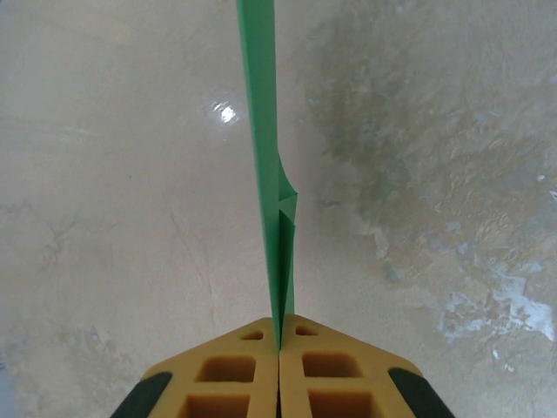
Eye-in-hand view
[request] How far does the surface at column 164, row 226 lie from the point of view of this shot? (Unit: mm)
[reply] Around 244 millimetres
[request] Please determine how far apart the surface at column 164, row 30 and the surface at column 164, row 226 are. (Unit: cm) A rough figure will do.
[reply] Around 13 centimetres
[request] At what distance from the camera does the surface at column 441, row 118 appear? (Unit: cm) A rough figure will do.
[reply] Around 15 centimetres
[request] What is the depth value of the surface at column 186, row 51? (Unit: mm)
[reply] Around 219 millimetres
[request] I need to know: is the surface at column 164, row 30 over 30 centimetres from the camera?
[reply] No
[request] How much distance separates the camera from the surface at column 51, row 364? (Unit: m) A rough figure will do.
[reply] Around 0.35 metres
